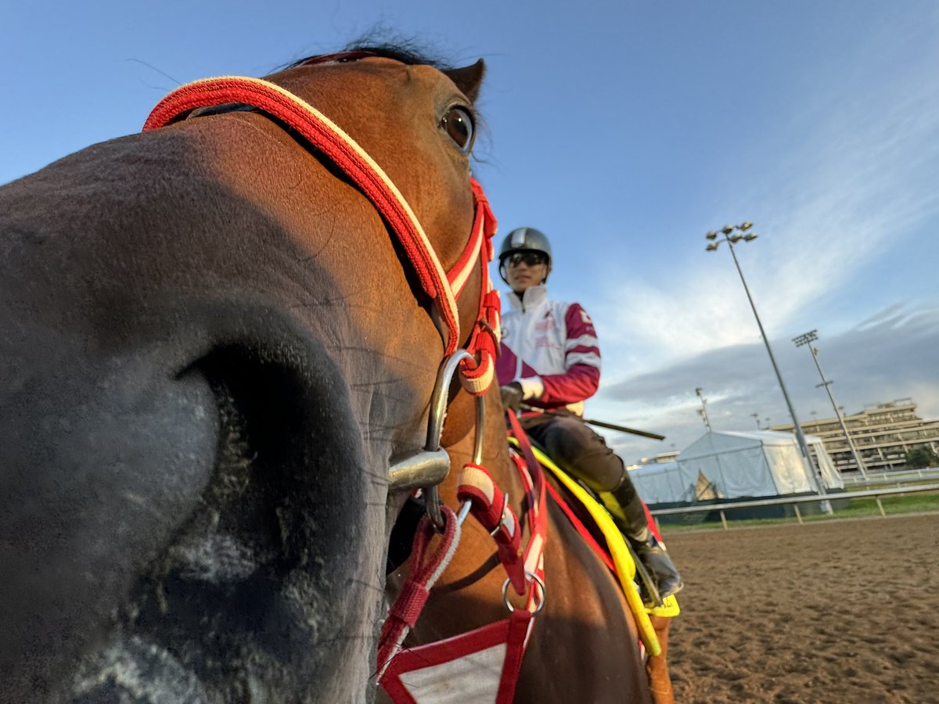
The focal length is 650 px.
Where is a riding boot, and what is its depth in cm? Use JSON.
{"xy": [646, 540], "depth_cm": 205.6}
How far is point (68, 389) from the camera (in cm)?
60.0
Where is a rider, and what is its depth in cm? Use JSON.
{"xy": [563, 388], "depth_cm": 197.7}
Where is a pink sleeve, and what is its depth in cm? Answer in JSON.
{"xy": [574, 362], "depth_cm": 206.3}
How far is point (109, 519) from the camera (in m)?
0.60
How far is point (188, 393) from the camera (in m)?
0.64
